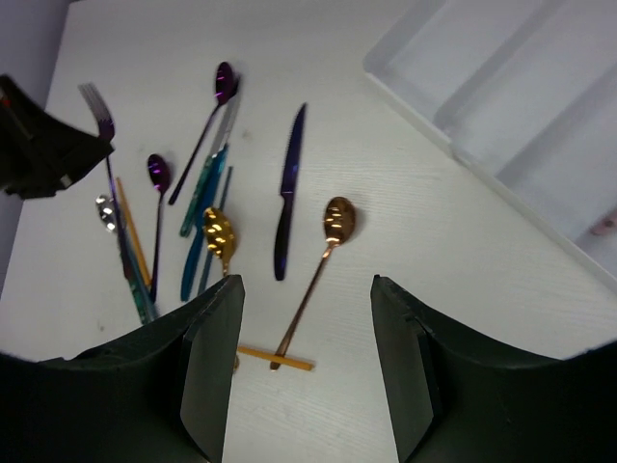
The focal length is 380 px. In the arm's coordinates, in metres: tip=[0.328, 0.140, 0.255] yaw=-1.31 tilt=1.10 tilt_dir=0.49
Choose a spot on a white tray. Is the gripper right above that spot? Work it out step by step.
White tray: pixel (508, 82)
Where the gripper would land: (415, 295)
Error right in the image ≈ 0.101 m
Error up in the image ≈ 0.199 m
Image right, in the arm's axes = (cos(yaw), sin(yaw)) = (cos(-1.31), sin(-1.31)) = (0.258, -0.966)
Image up, in the arm's axes = (-sin(yaw), cos(yaw)) = (0.966, 0.258)
Move = error right * image right + error up * image up = 0.101 * (0.258, -0.966) + 0.199 * (0.966, 0.258) = (0.218, -0.046) m
New position = tip + move = (0.328, 0.140) + (0.218, -0.046) = (0.546, 0.094) m
Distance to move = sqrt(0.218^2 + (-0.046)^2) = 0.223 m
Lined up (within 0.02 m)? 0.223 >= 0.02, so no
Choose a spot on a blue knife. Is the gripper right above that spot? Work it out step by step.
Blue knife: pixel (292, 159)
Where the gripper would land: (415, 295)
Error right in the image ≈ -0.133 m
Error up in the image ≈ 0.161 m
Image right, in the arm's axes = (cos(yaw), sin(yaw)) = (cos(-1.31), sin(-1.31)) = (0.258, -0.966)
Image up, in the arm's axes = (-sin(yaw), cos(yaw)) = (0.966, 0.258)
Move = error right * image right + error up * image up = -0.133 * (0.258, -0.966) + 0.161 * (0.966, 0.258) = (0.121, 0.170) m
New position = tip + move = (0.328, 0.140) + (0.121, 0.170) = (0.449, 0.310) m
Distance to move = sqrt(0.121^2 + 0.170^2) = 0.209 m
Lined up (within 0.02 m)? 0.209 >= 0.02, so no
